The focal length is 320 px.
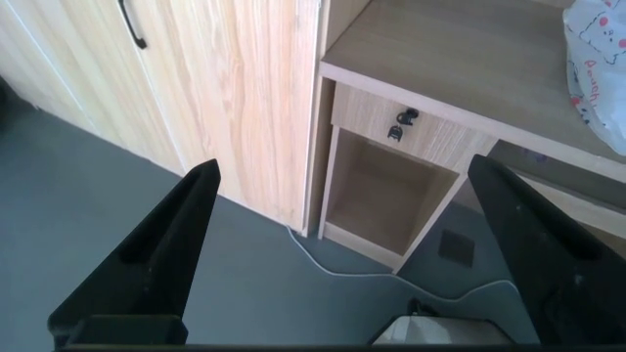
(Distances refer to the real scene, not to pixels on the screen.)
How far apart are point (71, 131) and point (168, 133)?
0.764m

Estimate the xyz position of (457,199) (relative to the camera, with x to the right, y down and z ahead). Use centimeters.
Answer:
(55.1, 6.6, 122.1)

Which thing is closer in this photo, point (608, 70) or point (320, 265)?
point (608, 70)

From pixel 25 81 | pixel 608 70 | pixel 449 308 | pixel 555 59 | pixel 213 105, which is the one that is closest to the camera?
pixel 608 70

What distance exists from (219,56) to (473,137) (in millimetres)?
500

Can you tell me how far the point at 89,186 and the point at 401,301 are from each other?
121.5cm

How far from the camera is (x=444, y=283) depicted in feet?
3.467

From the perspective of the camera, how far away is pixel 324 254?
1.102 meters

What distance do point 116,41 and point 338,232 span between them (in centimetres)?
79.0

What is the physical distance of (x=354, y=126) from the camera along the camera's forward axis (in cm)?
63.4

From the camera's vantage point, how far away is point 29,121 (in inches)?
55.88

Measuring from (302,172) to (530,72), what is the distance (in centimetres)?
50.7

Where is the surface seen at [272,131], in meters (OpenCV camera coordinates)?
(-0.092, -0.117, 0.739)

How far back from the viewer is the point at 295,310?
39.03 inches

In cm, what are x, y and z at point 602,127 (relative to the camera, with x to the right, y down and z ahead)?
(42.3, -8.1, 46.7)

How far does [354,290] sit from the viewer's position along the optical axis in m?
1.033

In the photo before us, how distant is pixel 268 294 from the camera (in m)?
1.016

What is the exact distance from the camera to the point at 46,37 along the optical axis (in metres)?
0.889

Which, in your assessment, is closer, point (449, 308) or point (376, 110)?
point (376, 110)

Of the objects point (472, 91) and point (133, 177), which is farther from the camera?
point (133, 177)

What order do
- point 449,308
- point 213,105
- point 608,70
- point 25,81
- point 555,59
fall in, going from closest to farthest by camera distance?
point 608,70 < point 555,59 < point 213,105 < point 449,308 < point 25,81

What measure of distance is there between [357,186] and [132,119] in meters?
0.761

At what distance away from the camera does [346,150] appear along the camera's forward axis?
85.7cm
